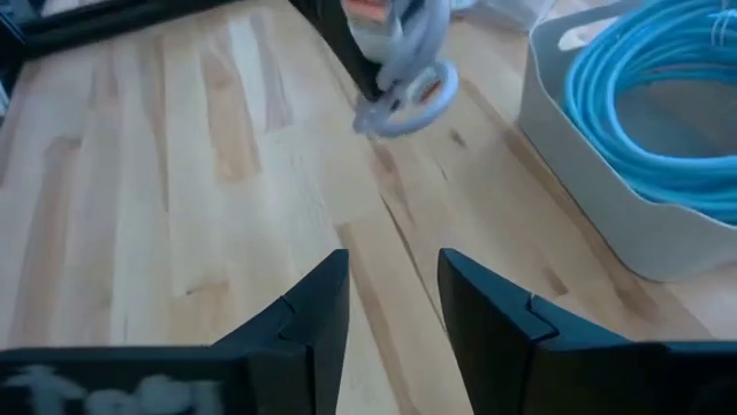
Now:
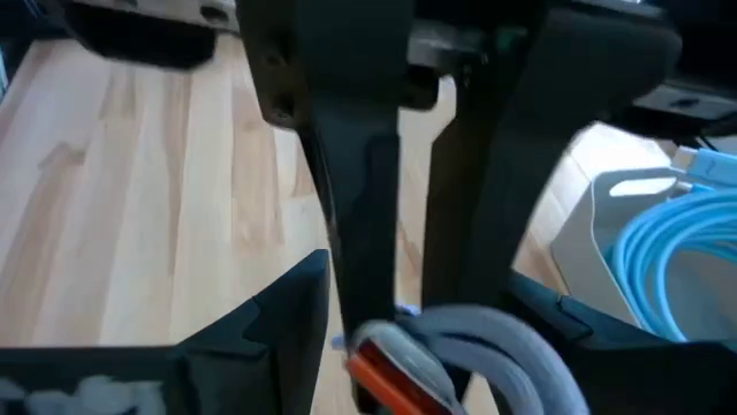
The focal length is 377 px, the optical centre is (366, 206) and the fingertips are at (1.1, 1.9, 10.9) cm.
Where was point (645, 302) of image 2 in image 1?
[601, 131]
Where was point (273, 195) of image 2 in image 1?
[248, 136]
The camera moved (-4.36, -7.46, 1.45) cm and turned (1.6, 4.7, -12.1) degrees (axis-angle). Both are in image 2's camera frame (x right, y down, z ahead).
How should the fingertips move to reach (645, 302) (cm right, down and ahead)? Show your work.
Match in image 1: (601, 131)
Lens distortion: small
With the camera's turn undone = (601, 131) rotated by (-1.6, -4.7, 12.1) degrees = (568, 190)
Shift in y = 190 - 302 = -112 px
Pixels from centre = 190 - 206 = -16 px
Depth = (focal length × move down - pixels from centre × move ahead) / shift = (377 × (-7.46) - (-16) × 1.45) / (-112) = (-2812.42 - (-23.2)) / (-112) = -2789.22 / (-112) = 24.9 cm
Right of the camera ≈ 18.7 cm
Down from the camera ≈ 6.4 cm
Offset = (right, down, depth) - fingertips = (18.7, 6.4, 24.9) - (1.1, 1.9, 10.9) = (17.6, 4.5, 14.0) cm
Between the fingers? no
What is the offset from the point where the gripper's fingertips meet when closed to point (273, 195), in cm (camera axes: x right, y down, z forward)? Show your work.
Match in image 1: (248, 136)
Lens distortion: small
With the camera's turn undone = (248, 136) rotated by (-1.6, -4.7, 12.1) degrees = (231, 118)
Shift in y = 118 - 195 = -77 px
Pixels from centre = 118 - 206 = -88 px
Depth = (focal length × move down - pixels from centre × move ahead) / shift = (377 × (-7.46) - (-88) × 1.45) / (-77) = (-2812.42 - (-127.6)) / (-77) = -2684.82 / (-77) = 34.9 cm
Right of the camera = (x - centre x) × depth / focal length = (273 - 366) × 34.9 / 377 = -8.6 cm
Down from the camera = (y - centre y) × depth / focal length = (195 - 206) × 34.9 / 377 = -1.0 cm
Offset = (right, down, depth) - fingertips = (-8.6, -1.0, 34.9) - (1.1, 1.9, 10.9) = (-9.7, -2.9, 24.0) cm
Between the fingers? no
